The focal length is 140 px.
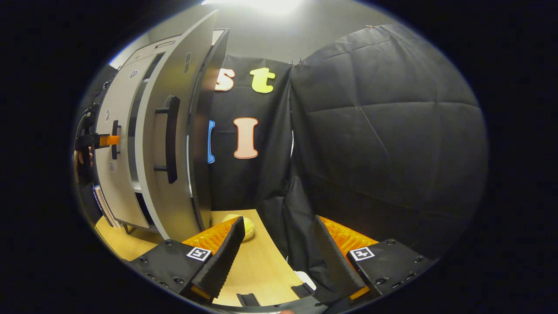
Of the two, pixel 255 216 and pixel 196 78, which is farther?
pixel 255 216

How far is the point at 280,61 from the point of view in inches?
37.83

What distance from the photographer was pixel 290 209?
966 mm

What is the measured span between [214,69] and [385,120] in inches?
27.77

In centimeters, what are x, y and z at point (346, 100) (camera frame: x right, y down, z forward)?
(28.2, -28.4, 49.5)

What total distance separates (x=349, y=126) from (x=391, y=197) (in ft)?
1.14

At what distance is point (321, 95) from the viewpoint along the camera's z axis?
638 mm

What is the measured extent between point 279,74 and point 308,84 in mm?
388

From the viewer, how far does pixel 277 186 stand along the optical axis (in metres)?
1.04

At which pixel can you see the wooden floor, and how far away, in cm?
(257, 261), 42.7 cm

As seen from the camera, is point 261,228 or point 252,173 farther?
point 252,173

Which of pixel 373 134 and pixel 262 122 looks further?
pixel 262 122

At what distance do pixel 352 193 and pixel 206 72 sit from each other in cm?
75.5

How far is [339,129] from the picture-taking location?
1.822 feet

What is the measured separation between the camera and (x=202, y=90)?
0.35 meters

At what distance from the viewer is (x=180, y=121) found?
0.28 meters

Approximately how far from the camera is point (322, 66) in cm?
60.2

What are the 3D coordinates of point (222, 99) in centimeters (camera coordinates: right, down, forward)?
(-39.2, -47.1, 81.0)
